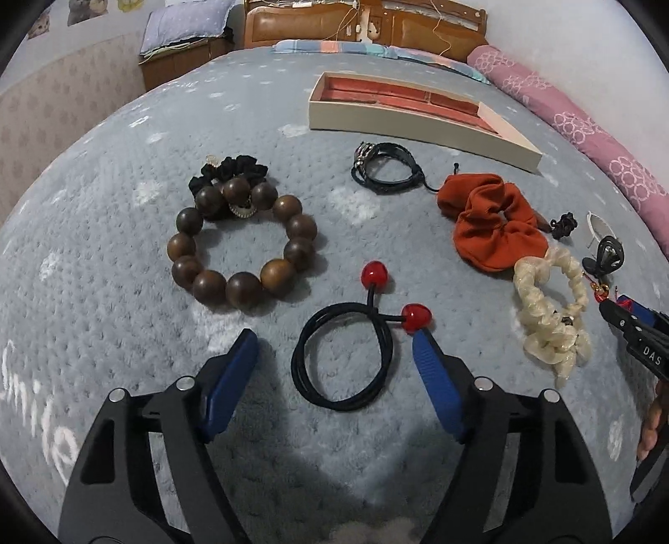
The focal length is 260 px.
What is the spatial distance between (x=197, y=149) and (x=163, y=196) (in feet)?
0.286

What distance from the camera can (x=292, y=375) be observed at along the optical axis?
0.347 ft

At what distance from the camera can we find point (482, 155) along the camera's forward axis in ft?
0.918

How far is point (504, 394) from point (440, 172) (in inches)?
8.82

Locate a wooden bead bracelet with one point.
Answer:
(240, 247)

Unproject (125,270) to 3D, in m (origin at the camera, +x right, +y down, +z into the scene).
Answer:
(-0.141, 0.003, 0.133)

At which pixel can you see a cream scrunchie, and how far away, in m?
(547, 318), 0.101 m

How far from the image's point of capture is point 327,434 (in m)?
0.092

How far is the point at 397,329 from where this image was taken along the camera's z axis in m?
0.129

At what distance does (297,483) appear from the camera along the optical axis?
76 millimetres

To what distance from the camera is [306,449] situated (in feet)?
0.284

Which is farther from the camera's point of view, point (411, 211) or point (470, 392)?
point (411, 211)

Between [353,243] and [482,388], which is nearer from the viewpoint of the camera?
[482,388]

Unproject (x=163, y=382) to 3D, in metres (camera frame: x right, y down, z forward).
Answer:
(-0.083, 0.056, 0.096)

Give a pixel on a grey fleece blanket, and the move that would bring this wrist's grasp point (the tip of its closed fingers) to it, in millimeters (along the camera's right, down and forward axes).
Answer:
(126, 318), offset (-121, -5, -19)

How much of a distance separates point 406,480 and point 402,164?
24.9 cm

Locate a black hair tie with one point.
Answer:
(342,360)

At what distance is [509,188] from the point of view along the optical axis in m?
0.166

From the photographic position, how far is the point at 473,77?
1055mm

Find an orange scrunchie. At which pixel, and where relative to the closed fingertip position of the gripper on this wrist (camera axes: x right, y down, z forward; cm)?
[494,226], offset (10.8, -6.2, 1.8)

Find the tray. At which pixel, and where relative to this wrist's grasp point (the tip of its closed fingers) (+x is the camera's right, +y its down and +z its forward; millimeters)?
(418,121), offset (99, -205, 127)

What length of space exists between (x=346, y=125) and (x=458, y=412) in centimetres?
30.0

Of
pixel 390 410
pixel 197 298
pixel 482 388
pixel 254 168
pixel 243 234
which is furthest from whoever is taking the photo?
pixel 254 168
